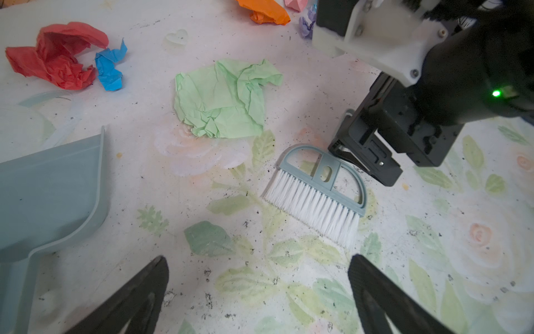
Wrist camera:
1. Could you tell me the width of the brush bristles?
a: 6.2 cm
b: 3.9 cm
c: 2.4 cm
b
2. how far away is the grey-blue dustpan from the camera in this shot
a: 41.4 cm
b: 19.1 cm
b
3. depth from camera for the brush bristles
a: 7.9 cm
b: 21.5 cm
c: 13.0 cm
b
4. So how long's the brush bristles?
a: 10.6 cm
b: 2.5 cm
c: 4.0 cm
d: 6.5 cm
a
